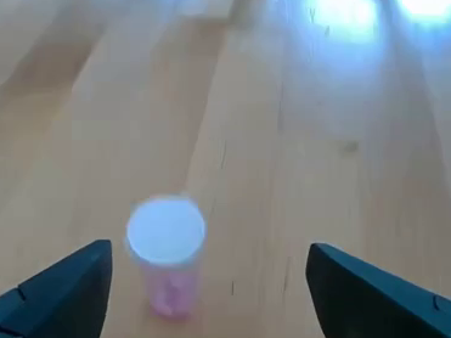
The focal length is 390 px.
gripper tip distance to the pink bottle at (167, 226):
2.8 centimeters
